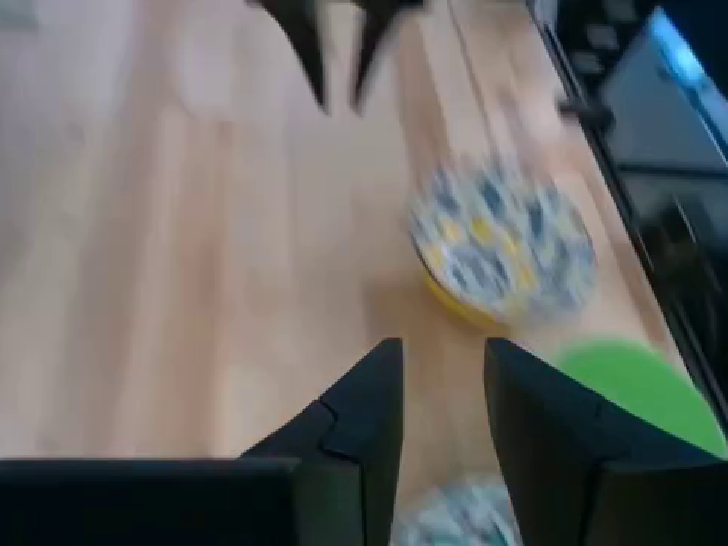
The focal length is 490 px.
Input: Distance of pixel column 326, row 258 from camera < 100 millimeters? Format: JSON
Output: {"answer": false}
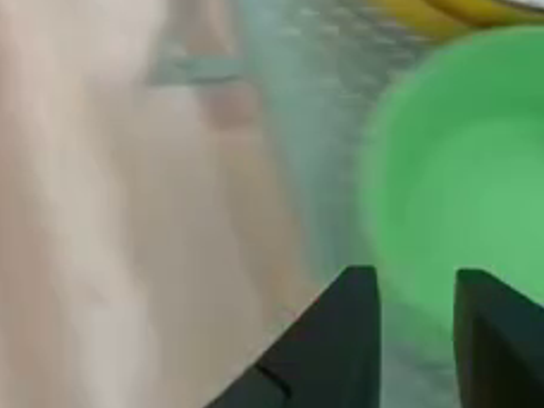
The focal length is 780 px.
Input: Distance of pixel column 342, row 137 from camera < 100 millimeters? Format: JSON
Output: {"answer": false}
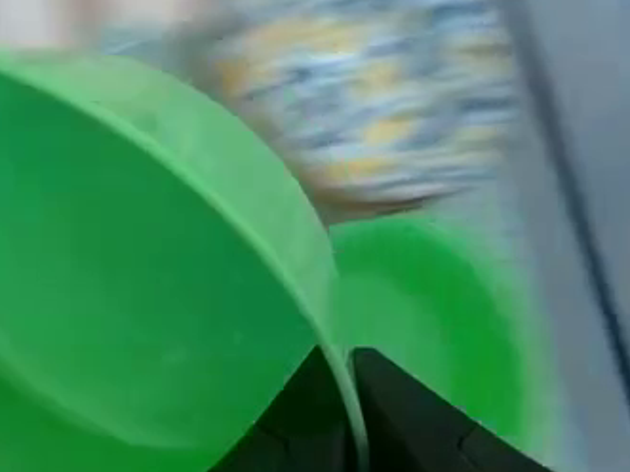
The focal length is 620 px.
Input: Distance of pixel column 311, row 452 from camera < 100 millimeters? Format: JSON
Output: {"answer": true}
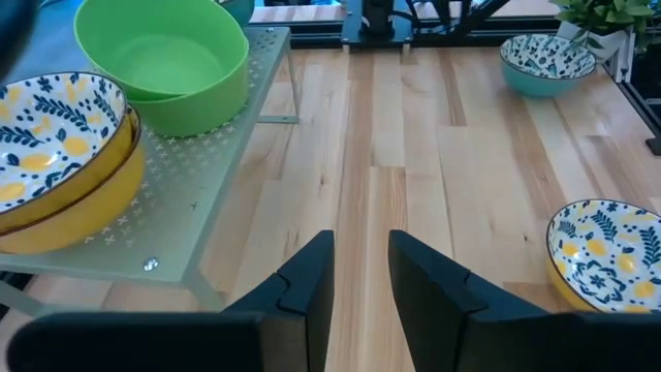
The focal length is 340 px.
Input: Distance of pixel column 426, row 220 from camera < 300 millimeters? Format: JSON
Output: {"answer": false}
